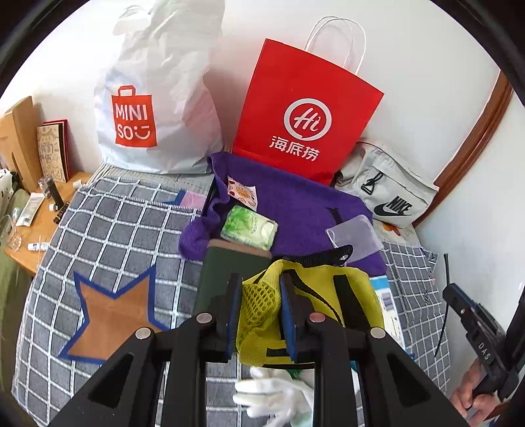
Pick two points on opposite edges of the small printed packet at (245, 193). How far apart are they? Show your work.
True span ~ 6.2 cm
Endpoints: (228, 183), (257, 200)
Span in pixels = sqrt((257 - 228)**2 + (200 - 183)**2) = 34 px
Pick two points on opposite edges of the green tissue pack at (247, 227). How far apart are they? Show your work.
True span ~ 7.6 cm
Endpoints: (225, 220), (274, 236)
Span in pixels = sqrt((274 - 225)**2 + (236 - 220)**2) = 52 px
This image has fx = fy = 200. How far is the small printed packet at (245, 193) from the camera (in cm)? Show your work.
Distance from the camera = focal length * true span / span in pixels = 200 * 6.2 / 34 = 36.5 cm
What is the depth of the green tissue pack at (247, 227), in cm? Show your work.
Distance from the camera = focal length * true span / span in pixels = 200 * 7.6 / 52 = 29.2 cm
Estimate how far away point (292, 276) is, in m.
0.12
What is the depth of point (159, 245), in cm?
26.3
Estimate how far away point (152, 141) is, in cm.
25.2
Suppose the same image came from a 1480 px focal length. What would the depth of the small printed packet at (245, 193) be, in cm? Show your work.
Distance from the camera = focal length * true span / span in pixels = 1480 * 6.2 / 34 = 269.9 cm
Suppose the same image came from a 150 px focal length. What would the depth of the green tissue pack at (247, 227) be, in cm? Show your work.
Distance from the camera = focal length * true span / span in pixels = 150 * 7.6 / 52 = 21.9 cm
